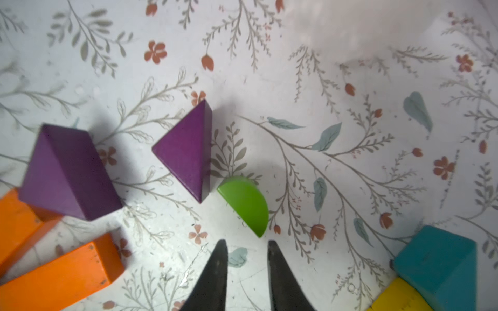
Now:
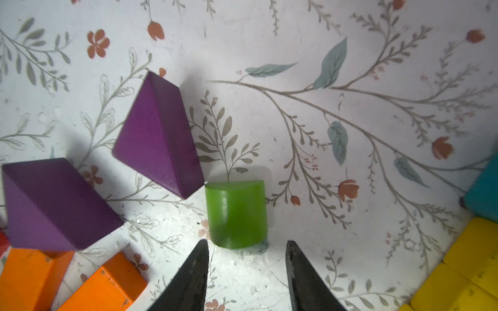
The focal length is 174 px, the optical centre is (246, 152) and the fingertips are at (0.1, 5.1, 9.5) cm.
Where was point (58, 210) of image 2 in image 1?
[76, 179]
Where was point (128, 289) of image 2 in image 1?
[108, 270]
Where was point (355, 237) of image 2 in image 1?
[314, 271]
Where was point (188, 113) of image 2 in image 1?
[213, 133]
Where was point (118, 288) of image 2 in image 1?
[100, 267]
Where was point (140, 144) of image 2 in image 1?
[179, 148]
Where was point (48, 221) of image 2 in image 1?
[66, 186]
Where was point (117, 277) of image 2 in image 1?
[102, 256]
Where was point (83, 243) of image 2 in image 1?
[91, 216]
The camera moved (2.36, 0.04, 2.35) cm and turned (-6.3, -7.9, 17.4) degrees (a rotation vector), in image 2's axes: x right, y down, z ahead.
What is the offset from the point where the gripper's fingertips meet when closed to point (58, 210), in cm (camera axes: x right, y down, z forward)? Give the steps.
Match in image 1: (76, 179)
Lens distortion: small
With the camera's turn undone = (76, 179) rotated by (6.3, 7.9, -17.4) degrees = (131, 198)
Parallax in x = 131 - 58 = 73 px
Pixels from centre = 131 - 246 = -115 px
Depth = (focal length · move right - pixels from centre · move ahead) / parallax = (174 · 2.36 - (-115) · 2.35) / 73 = (410.64 - (-270.25)) / 73 = 680.89 / 73 = 9.3 cm
Right of the camera ≈ -10.1 cm
Down from the camera ≈ 2.9 cm
From the fingertips = (right, down, depth) - fingertips = (-10.1, 2.9, 9.3) - (0.1, 5.1, 9.5) = (-10.2, -2.2, -0.2) cm
Between the fingers? no
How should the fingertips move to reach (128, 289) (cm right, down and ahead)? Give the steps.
Match in image 1: (108, 270)
Lens distortion: small
With the camera's turn undone = (108, 270) rotated by (6.3, 7.9, -17.4) degrees = (183, 263)
Parallax in x = 183 - 128 = 55 px
Pixels from centre = 183 - 246 = -63 px
Depth = (focal length · move right - pixels from centre · move ahead) / parallax = (174 · 2.36 - (-63) · 2.35) / 55 = (410.64 - (-148.05)) / 55 = 558.69 / 55 = 10.2 cm
Right of the camera ≈ -7.0 cm
Down from the camera ≈ 7.5 cm
From the fingertips = (right, down, depth) - fingertips = (-7.0, 7.5, 10.2) - (0.1, 5.1, 9.5) = (-7.1, 2.4, 0.7) cm
Between the fingers? no
